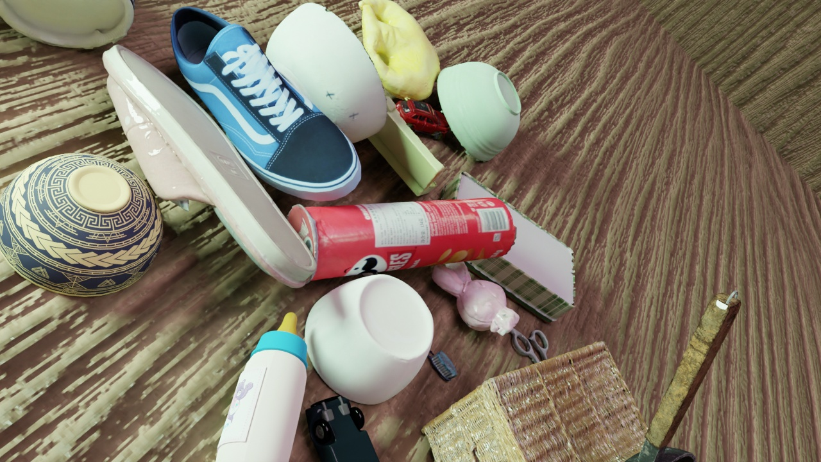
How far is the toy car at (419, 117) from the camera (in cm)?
81.1
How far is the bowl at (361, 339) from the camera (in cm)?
53.6
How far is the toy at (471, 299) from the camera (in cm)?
66.1
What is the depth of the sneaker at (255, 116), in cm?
54.1
